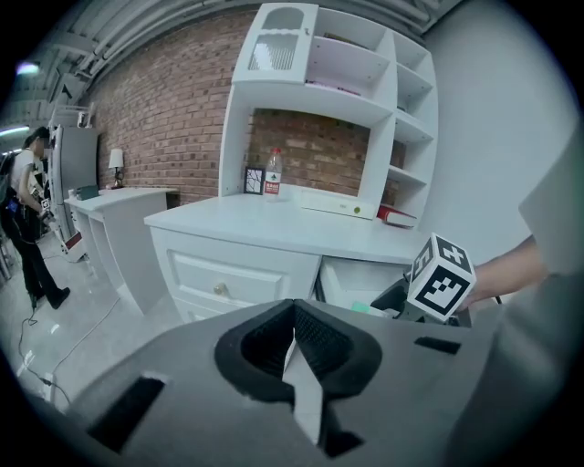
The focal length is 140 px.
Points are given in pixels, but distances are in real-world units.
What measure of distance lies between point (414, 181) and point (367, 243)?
0.63m

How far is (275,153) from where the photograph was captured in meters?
0.52

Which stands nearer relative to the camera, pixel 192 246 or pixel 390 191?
pixel 192 246

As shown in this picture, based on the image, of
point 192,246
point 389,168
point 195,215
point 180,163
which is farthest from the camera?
point 180,163

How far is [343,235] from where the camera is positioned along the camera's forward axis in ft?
1.02

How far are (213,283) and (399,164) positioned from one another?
3.827 ft

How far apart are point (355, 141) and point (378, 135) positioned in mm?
196

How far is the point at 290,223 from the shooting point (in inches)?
13.34

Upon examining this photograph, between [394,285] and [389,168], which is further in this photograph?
[389,168]

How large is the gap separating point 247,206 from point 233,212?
92 millimetres

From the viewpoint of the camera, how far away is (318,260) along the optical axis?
0.805 feet

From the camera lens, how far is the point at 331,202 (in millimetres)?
542

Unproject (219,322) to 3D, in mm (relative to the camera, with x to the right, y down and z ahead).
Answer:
(-40, 50, 63)

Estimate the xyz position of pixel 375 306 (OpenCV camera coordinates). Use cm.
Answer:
(18.1, 16.2, 24.9)

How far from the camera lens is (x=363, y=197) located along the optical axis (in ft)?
2.24

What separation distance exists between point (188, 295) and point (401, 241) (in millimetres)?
634

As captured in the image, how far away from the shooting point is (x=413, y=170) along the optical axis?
1.921ft

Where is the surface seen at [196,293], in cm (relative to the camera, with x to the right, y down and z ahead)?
(-24.6, 15.8, 29.8)

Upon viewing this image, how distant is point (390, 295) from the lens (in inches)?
8.97

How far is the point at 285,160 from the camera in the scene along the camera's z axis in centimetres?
77.7

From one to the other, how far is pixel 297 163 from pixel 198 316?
87.6 cm

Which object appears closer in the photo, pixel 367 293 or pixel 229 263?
pixel 229 263

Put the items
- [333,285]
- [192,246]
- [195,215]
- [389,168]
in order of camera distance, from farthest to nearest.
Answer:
1. [389,168]
2. [195,215]
3. [192,246]
4. [333,285]
